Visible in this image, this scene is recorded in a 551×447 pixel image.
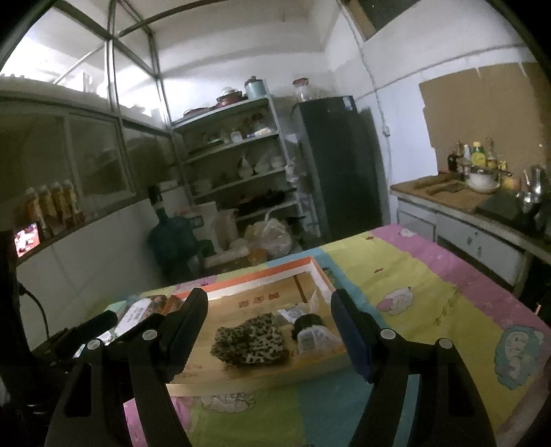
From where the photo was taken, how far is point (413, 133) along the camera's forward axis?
1.23 meters

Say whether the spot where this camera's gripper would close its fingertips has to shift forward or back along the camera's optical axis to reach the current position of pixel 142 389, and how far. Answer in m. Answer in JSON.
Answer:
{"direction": "back", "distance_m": 0.086}

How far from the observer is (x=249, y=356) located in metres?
0.22

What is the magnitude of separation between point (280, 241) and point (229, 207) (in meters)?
1.17

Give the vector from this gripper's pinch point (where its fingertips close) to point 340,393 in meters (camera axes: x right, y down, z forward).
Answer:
(0.068, 0.123, 0.031)

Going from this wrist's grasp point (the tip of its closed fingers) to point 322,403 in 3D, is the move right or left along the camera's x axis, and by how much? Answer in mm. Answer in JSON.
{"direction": "right", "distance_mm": 49}

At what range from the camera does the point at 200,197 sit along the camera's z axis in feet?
6.49

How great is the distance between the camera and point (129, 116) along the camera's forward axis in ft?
3.93

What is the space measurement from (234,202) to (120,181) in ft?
4.13

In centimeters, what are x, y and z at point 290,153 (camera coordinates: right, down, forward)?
(20.7, -86.9, 212.9)

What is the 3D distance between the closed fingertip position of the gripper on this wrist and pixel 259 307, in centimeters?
22.6

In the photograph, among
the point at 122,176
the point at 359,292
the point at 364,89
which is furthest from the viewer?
the point at 364,89

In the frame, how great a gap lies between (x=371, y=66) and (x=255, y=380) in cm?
213.8

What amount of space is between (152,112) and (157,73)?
66.8cm

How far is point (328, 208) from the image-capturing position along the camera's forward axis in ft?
6.11

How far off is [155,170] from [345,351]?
1.79 meters

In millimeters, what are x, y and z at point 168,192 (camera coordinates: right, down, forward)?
(-790, -331, 1471)

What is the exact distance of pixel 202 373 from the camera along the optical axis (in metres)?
0.23

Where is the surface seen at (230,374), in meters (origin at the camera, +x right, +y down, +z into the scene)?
(-0.051, 0.174, 0.220)

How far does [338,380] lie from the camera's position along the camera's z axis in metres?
0.18

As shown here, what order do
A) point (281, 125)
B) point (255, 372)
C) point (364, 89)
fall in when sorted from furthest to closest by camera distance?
1. point (281, 125)
2. point (364, 89)
3. point (255, 372)

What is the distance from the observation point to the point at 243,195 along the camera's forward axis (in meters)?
2.16

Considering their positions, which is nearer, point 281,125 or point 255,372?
point 255,372

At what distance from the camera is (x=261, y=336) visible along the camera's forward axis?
24.5 cm

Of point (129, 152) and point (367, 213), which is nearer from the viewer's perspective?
point (129, 152)

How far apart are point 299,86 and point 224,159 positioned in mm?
1114
